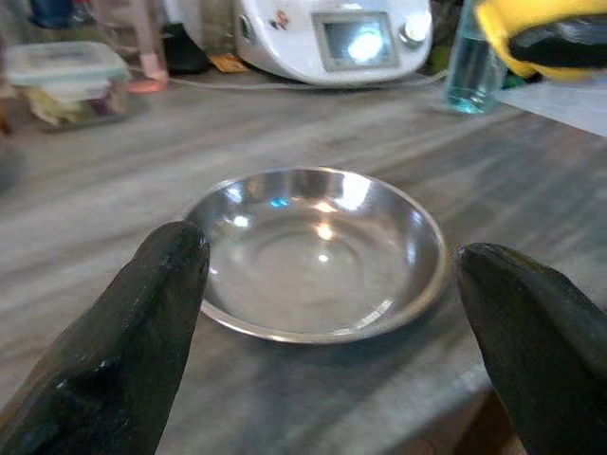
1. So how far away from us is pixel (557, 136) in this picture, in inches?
About 17.3 inches
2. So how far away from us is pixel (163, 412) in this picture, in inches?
About 2.9 inches
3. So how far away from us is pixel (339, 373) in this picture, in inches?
About 7.2 inches
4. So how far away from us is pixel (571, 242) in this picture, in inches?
About 10.8 inches
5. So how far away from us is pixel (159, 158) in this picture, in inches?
About 13.8 inches
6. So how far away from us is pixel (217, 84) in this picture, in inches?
About 20.8 inches
